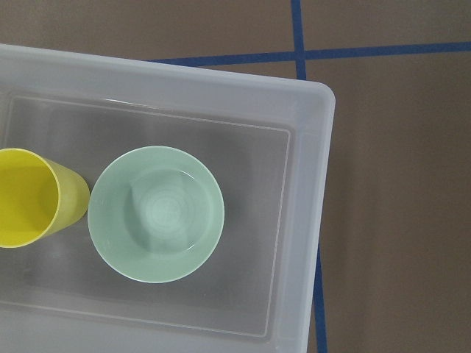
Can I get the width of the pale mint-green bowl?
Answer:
119 millimetres
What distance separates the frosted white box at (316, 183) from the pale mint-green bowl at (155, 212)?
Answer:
171 millimetres
